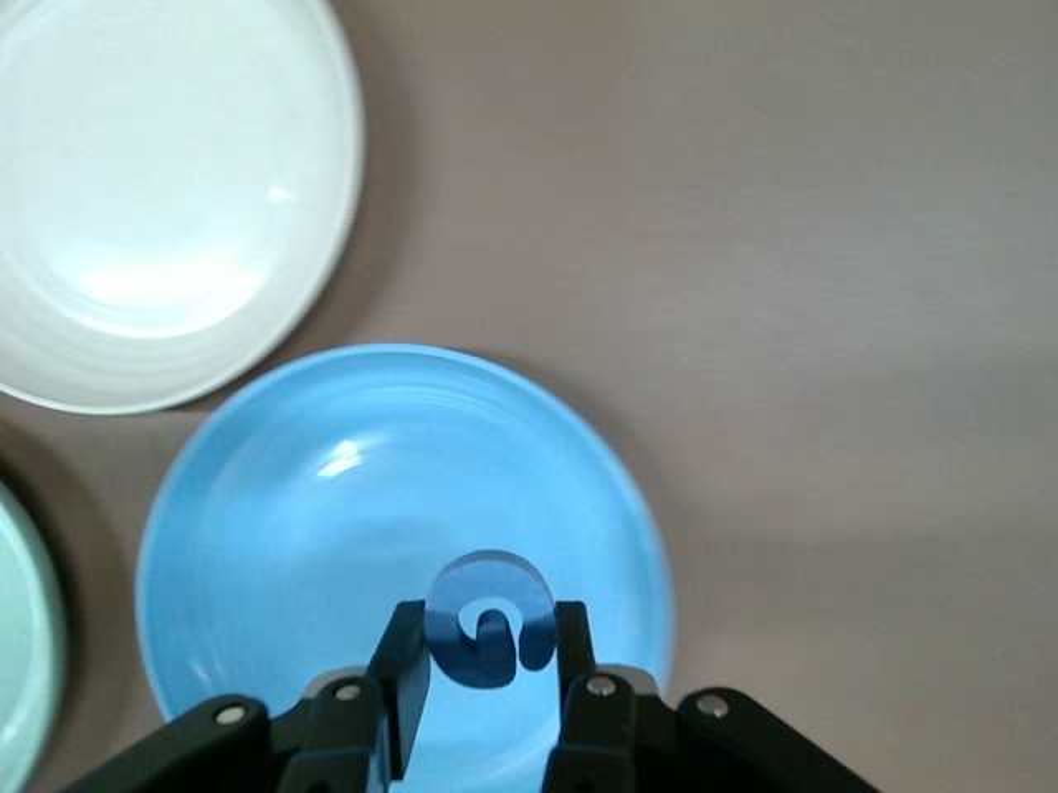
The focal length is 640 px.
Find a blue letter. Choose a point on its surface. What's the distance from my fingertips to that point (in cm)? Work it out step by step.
Where the fingertips would meet: pixel (490, 631), depth ≈ 16.4 cm
Blue letter: pixel (475, 590), depth ≈ 14.4 cm
Forward = object depth - fingertip depth = 14.4 - 16.4 = -2.0 cm
Right of the fingertips ≈ -0.2 cm
Down from the fingertips ≈ -1.7 cm
Total distance = √(forward² + right² + down²) = √((-2.0)² + (-0.2)² + (-1.7)²) = 2.6 cm
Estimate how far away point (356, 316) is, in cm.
26.3
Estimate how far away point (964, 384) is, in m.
0.25
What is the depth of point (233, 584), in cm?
25.4
